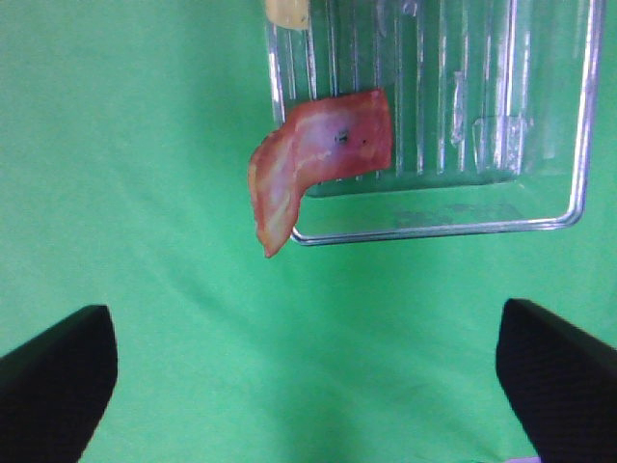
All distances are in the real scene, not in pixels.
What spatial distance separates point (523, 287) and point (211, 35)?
224 mm

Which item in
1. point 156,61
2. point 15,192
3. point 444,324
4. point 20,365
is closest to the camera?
point 20,365

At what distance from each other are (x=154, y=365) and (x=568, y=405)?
25.6cm

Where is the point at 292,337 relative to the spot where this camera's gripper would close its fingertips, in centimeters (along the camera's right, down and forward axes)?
(-0.9, 4.6, 17.1)

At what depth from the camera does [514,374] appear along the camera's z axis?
11.4cm

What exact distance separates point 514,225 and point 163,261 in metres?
0.186

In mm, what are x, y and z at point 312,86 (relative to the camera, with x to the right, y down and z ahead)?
(3, -63, 242)

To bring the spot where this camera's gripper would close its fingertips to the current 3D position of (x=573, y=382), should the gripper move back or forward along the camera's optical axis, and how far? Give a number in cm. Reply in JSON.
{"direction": "back", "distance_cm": 2.8}

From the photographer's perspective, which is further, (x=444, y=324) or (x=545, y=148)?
(x=444, y=324)

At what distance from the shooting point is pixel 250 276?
0.277 m

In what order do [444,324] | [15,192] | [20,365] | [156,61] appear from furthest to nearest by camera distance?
1. [444,324]
2. [15,192]
3. [156,61]
4. [20,365]

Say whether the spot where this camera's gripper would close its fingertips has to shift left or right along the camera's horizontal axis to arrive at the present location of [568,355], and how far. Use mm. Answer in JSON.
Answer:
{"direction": "right", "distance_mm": 51}

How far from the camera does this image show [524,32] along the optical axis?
0.774ft

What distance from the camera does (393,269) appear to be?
278mm

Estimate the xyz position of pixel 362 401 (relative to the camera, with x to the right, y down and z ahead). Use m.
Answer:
(0.036, 0.124, 0.310)

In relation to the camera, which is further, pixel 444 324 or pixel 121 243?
pixel 444 324

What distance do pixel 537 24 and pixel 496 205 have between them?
0.094 meters

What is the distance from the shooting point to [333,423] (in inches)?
12.44

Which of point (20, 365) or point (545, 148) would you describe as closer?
point (20, 365)

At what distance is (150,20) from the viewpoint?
0.760 feet

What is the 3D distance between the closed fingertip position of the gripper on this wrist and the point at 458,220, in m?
0.127

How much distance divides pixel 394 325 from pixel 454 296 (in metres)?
0.040

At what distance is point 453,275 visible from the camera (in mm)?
280

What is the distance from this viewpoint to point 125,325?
287 mm

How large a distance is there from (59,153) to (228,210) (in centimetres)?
9.2

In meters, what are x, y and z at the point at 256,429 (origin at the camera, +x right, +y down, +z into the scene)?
(-0.033, 0.145, 0.316)

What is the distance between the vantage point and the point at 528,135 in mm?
253
